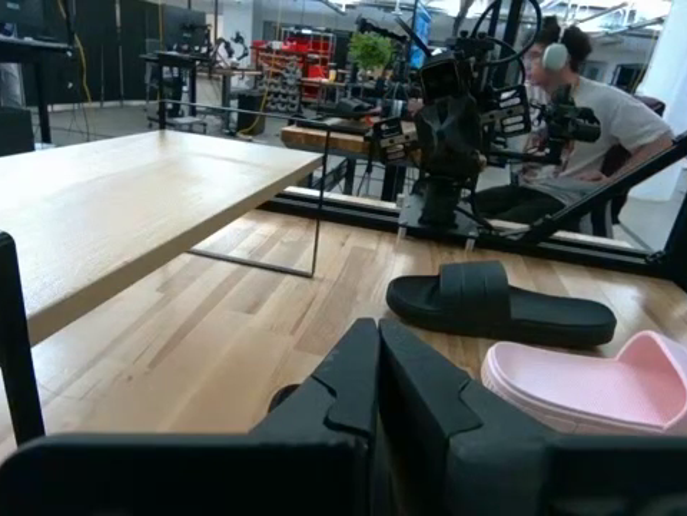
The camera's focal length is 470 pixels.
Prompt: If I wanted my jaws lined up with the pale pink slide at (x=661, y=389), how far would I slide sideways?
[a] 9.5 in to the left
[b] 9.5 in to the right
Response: [b]

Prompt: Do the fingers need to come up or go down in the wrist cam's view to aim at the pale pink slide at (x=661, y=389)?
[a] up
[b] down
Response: [b]

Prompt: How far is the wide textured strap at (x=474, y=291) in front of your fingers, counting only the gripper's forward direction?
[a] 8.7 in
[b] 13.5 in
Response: [b]

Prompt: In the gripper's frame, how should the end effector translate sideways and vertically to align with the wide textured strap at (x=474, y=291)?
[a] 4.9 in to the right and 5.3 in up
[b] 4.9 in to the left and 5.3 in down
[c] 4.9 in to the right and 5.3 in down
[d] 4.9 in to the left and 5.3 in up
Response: [c]

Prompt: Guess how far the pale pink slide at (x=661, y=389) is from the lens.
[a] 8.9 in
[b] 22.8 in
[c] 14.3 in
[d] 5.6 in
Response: [c]

